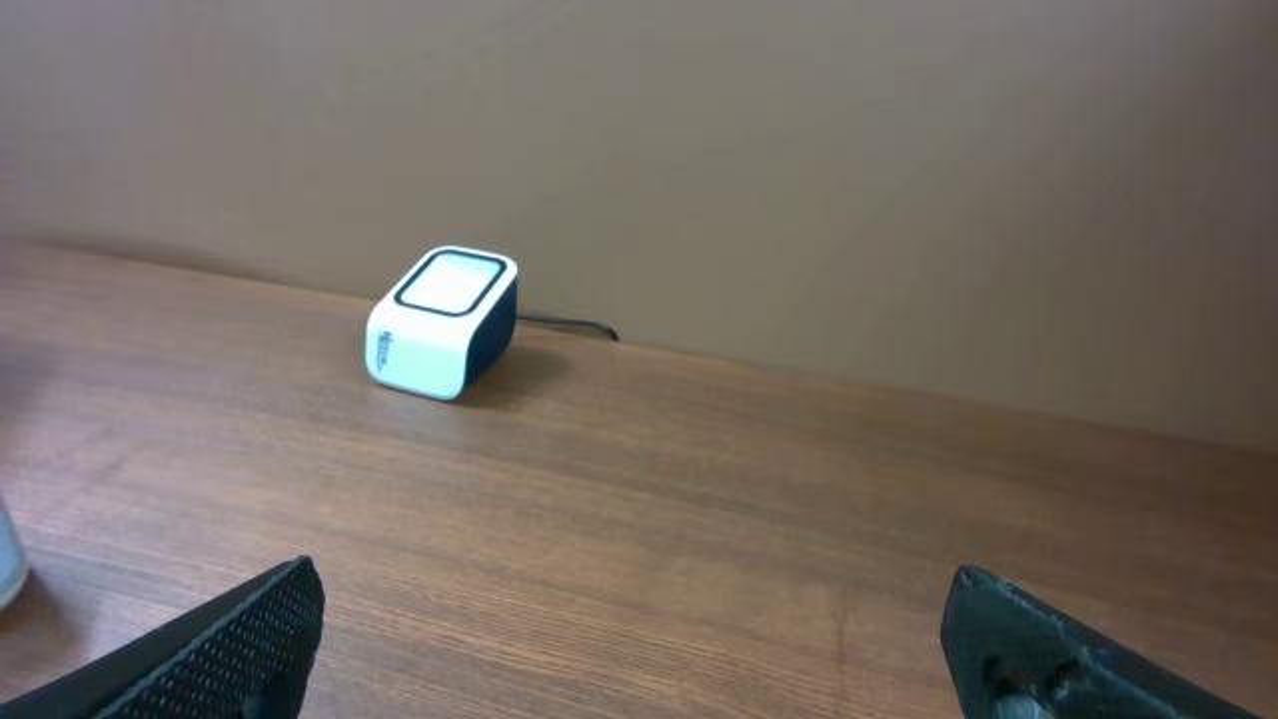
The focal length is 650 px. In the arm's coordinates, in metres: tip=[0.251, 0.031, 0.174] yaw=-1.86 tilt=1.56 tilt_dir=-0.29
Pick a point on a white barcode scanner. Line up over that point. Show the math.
White barcode scanner: pixel (442, 320)
Going straight down, the gripper lands: below the picture
Offset right in the picture ≈ -0.136 m
Offset up in the picture ≈ 0.389 m
Picture right, in the arm's axes = (cos(yaw), sin(yaw)) = (cos(-1.86), sin(-1.86)) = (-0.285, -0.958)
Picture up, in the arm's axes = (-sin(yaw), cos(yaw)) = (0.958, -0.285)
Move = offset right × picture right + offset up × picture up = -0.136 × (-0.285, -0.958) + 0.389 × (0.958, -0.285) = (0.411, 0.019) m
Target = tip + move = (0.251, 0.031) + (0.411, 0.019) = (0.662, 0.050) m
Length of the move = √(0.411² + 0.019²) = 0.411 m
Lined up already (within 0.02 m)? 0.411 ≥ 0.02, so no
